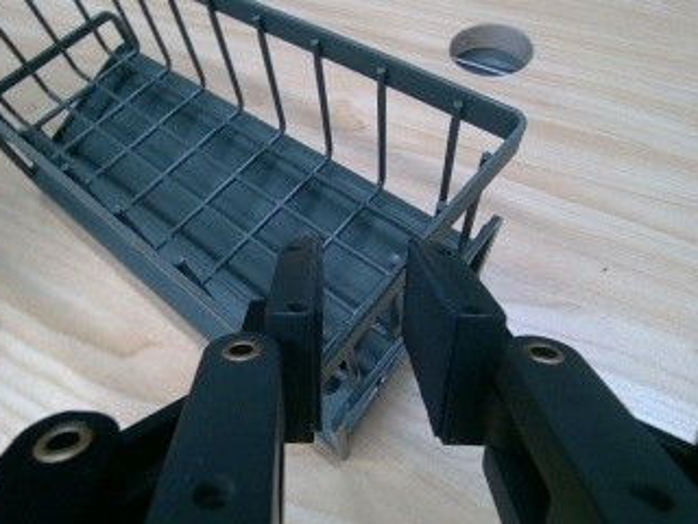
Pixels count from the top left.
What's the z-distance of the spot at pixel (672, 31) from the camera? No need to be exact. Answer: Approx. 0.29 meters
Is it the spot at pixel (227, 129) or the spot at pixel (245, 40) that's closer to the camera? Answer: The spot at pixel (227, 129)
please estimate depth for the spot at pixel (321, 134)
No need to be exact. Answer: Approx. 0.27 meters
Estimate the true distance between the spot at pixel (672, 31) and the spot at pixel (278, 199). No need to be exact. Answer: Approx. 0.26 meters
What's the depth to the spot at pixel (127, 330)? No need to be exact. Answer: Approx. 0.22 meters
Tell me the distance from the camera to the spot at pixel (278, 199). No need to be exact. Answer: Approx. 0.24 meters
